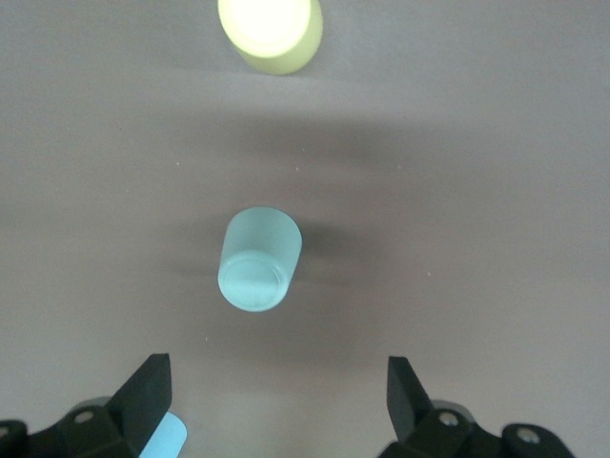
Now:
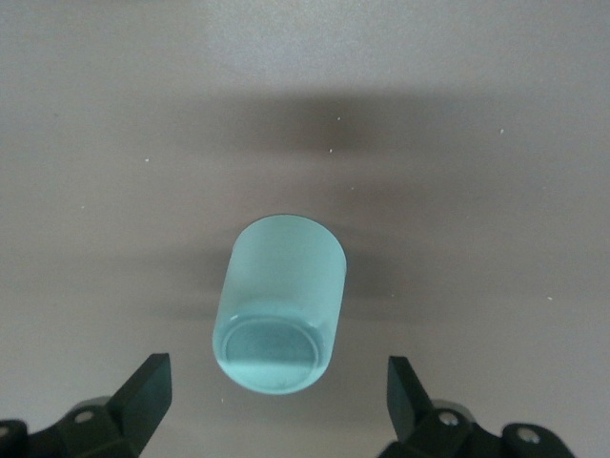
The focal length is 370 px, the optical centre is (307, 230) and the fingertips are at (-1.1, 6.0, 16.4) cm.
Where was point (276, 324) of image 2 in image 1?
[258, 265]
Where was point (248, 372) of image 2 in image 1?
[237, 293]
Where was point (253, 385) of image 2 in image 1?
[238, 304]
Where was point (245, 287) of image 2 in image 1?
[239, 245]
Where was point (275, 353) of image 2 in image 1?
[255, 282]
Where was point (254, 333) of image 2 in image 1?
[244, 270]
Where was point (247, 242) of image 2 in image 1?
[240, 221]
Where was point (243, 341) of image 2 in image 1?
[236, 273]
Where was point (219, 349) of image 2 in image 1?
[220, 279]
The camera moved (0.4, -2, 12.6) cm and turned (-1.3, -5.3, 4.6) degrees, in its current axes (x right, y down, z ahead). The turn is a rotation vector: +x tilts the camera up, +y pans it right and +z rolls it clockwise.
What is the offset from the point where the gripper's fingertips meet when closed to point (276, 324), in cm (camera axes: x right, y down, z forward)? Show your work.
In image 1: (258, 265)
Lens distortion: small
Corrected for the turn = (258, 265) rotated by (1.3, 5.3, -4.6) degrees = (295, 259)
Disparity in y = 259 - 324 = -65 px
Pixels from centre = 259 - 230 = 29 px
Depth = (focal length × move down - pixels from centre × move ahead) / disparity = (370 × (-2) - 29 × 12.6) / (-65) = (-740 - 365.4) / (-65) = -1105.4 / (-65) = 17.0 cm
Right of the camera = (x - centre x) × depth / focal length = (276 - 307) × 17.0 / 370 = -1.4 cm
Down from the camera = (y - centre y) × depth / focal length = (324 - 230) × 17.0 / 370 = 4.3 cm
From the fingertips = (right, down, depth) - fingertips = (-1.4, 4.3, 17.0) - (-1.1, 6.0, 16.4) = (-0.3, -1.7, 0.6) cm
If I closed now, would that point be between the fingertips? maybe
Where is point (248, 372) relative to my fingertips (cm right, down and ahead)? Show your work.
In image 1: (237, 293)
Lens distortion: small
Corrected for the turn = (237, 293) rotated by (1.3, 5.3, -4.6) degrees = (277, 288)
Disparity in y = 288 - 372 = -84 px
Pixels from centre = 288 - 230 = 58 px
Depth = (focal length × move down - pixels from centre × move ahead) / disparity = (370 × (-2) - 58 × 12.6) / (-84) = (-740 - 730.8) / (-84) = -1470.8 / (-84) = 17.5 cm
Right of the camera = (x - centre x) × depth / focal length = (248 - 307) × 17.5 / 370 = -2.8 cm
Down from the camera = (y - centre y) × depth / focal length = (372 - 230) × 17.5 / 370 = 6.7 cm
From the fingertips = (right, down, depth) - fingertips = (-2.8, 6.7, 17.5) - (-1.1, 6.0, 16.4) = (-1.7, 0.7, 1.1) cm
If I closed now, would that point be between the fingertips? maybe
